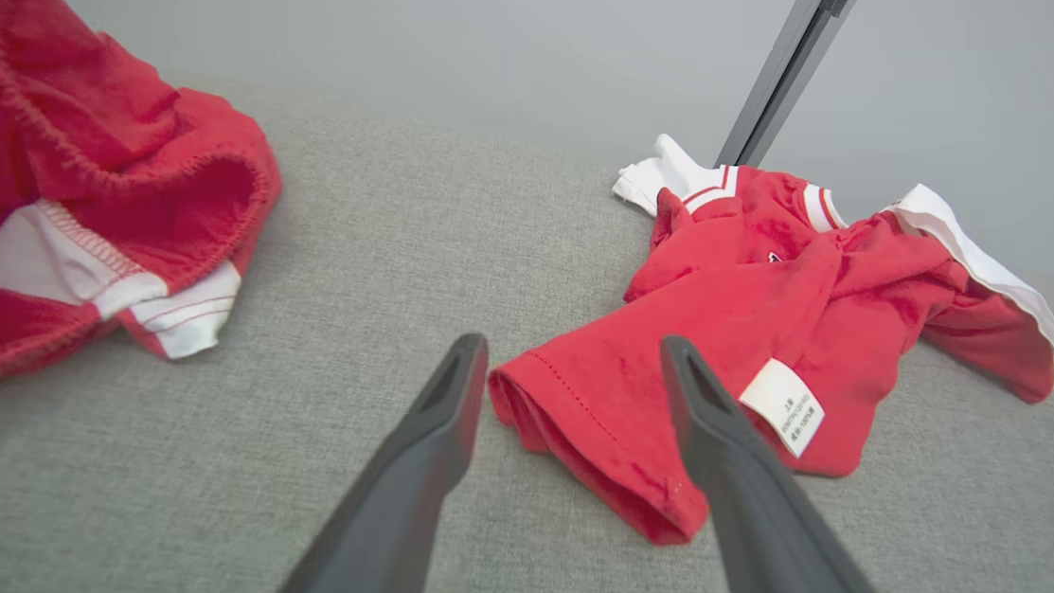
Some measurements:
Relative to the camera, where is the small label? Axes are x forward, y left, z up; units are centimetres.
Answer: (18.1, -7.4, -3.0)
